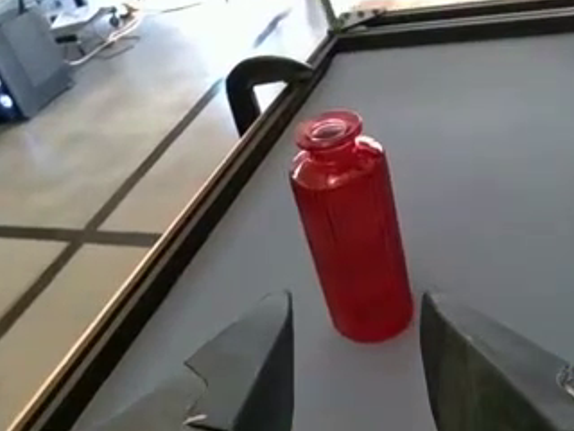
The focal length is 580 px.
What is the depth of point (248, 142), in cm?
55.5
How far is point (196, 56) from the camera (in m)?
3.380
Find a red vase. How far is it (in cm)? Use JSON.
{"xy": [339, 169], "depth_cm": 28.9}
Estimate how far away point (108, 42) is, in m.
3.976
